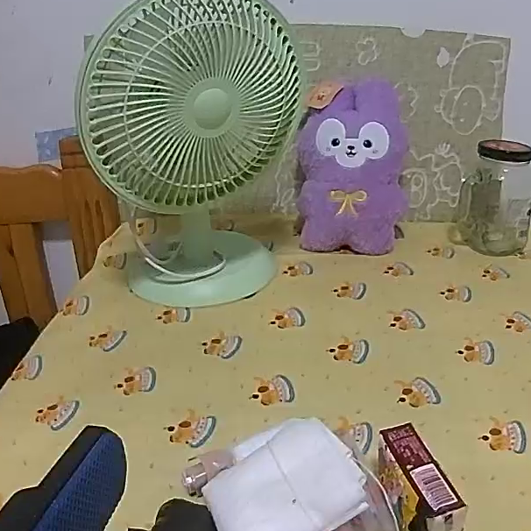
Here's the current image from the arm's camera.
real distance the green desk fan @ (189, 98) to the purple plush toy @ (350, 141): 11 inches
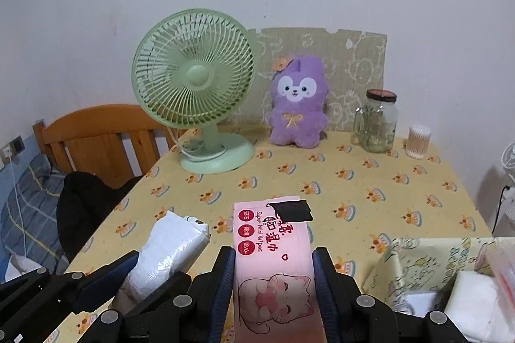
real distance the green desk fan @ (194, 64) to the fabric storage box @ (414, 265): 16 inches
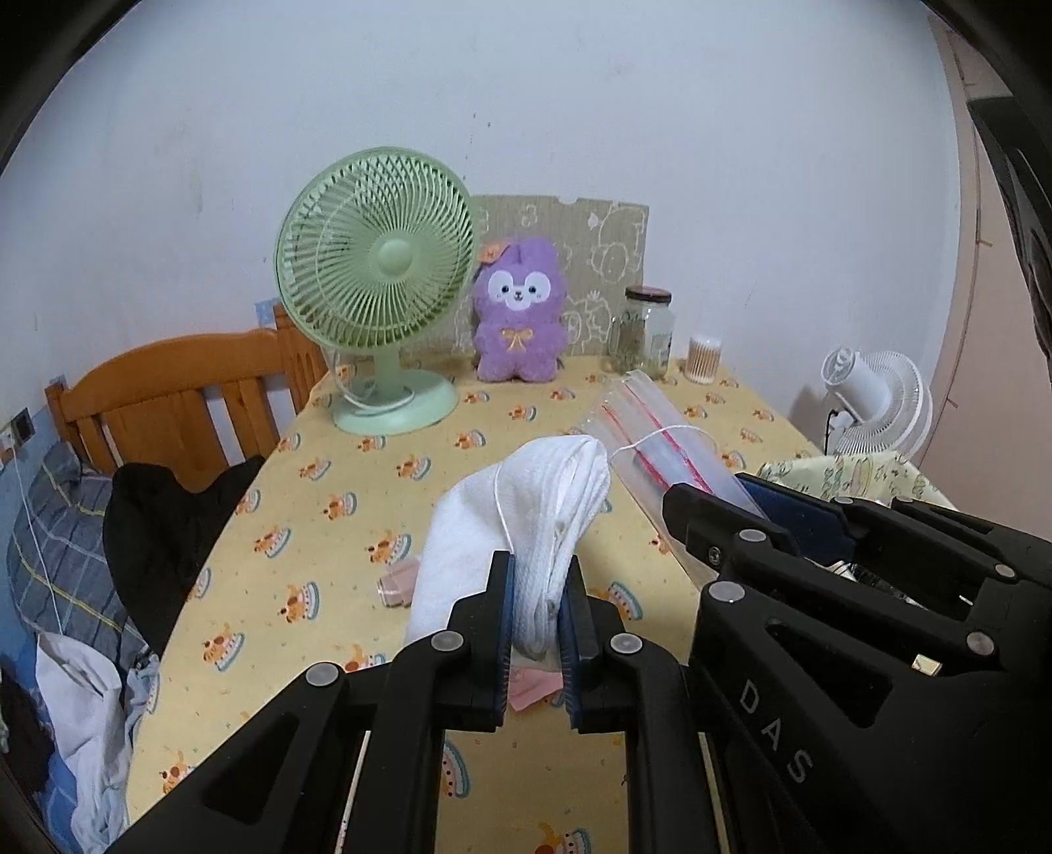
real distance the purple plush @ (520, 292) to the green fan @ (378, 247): 11 inches
